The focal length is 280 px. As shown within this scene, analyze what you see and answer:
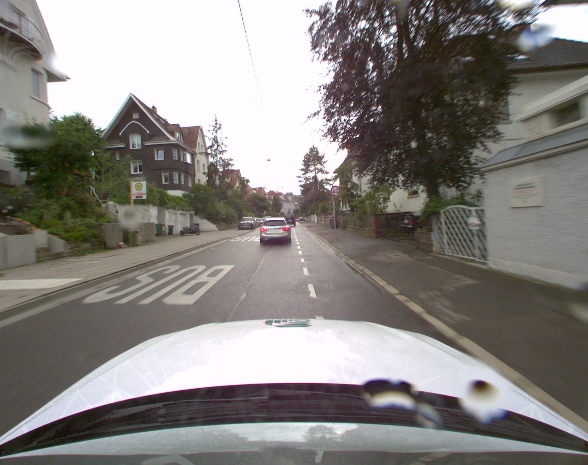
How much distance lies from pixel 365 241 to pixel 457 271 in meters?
6.65

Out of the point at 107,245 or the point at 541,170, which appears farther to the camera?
the point at 107,245

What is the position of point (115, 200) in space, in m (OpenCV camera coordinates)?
(-12.04, -2.14, 18.23)

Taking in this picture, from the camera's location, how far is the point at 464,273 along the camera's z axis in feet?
19.5

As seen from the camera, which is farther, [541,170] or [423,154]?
[423,154]

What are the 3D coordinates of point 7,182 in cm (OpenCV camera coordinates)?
(-1420, -246, 1314)

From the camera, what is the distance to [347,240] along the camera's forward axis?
1422cm

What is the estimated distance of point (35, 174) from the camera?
14596 mm

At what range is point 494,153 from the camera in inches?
231

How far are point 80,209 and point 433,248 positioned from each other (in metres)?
15.5

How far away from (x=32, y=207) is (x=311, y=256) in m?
11.7

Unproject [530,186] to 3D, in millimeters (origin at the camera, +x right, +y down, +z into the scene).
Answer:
(4070, -800, 4929)

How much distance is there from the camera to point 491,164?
574 cm

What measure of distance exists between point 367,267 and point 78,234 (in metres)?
11.5

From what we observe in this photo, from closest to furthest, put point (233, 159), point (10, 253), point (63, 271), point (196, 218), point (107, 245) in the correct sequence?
1. point (63, 271)
2. point (10, 253)
3. point (107, 245)
4. point (196, 218)
5. point (233, 159)

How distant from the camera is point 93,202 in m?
14.1

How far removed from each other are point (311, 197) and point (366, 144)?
169 feet

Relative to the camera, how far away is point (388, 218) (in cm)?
1430

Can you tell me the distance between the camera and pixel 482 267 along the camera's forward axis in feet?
20.4

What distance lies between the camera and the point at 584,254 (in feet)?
13.8

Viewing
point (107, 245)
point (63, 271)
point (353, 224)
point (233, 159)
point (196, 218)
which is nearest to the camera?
point (63, 271)

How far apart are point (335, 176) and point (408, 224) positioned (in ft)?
46.1

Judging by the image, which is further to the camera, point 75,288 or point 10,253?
point 10,253
